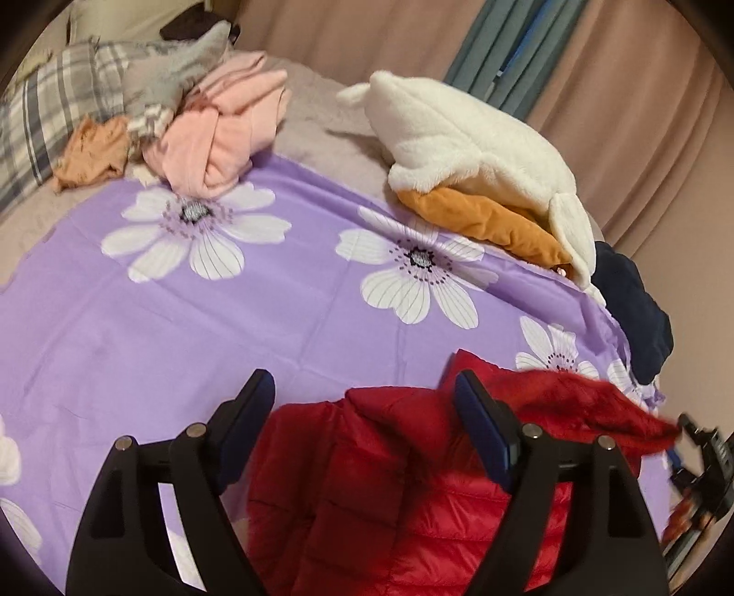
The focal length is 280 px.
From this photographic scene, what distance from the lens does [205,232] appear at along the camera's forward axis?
299 millimetres

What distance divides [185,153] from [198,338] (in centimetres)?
27.0

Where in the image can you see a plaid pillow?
(41, 110)

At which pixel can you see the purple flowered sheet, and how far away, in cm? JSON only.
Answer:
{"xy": [138, 321], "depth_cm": 20.2}

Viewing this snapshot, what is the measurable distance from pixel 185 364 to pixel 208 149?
298 millimetres

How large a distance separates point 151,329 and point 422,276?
1.106ft

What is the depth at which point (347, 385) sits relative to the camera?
246mm

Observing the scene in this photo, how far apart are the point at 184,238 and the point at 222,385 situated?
0.193 metres

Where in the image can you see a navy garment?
(633, 312)

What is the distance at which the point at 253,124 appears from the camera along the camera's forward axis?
13.52 inches

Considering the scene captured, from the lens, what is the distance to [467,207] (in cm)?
36.2

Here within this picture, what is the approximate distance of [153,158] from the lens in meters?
0.300

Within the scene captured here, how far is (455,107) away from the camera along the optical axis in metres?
0.327

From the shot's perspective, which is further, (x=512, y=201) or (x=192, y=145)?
(x=512, y=201)

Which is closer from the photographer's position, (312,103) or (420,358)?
(420,358)

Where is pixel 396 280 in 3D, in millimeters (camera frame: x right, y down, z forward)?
(36, -23, 359)

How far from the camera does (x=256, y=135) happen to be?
0.348 metres

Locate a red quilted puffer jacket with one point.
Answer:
[386,482]

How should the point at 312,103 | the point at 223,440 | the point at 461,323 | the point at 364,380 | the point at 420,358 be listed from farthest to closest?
the point at 312,103
the point at 461,323
the point at 420,358
the point at 364,380
the point at 223,440

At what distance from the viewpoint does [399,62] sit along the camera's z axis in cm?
81.1

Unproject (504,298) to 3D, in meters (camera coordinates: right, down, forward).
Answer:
(0.221, 0.000, 0.415)

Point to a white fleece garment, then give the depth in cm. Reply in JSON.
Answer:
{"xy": [482, 156], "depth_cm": 34.0}
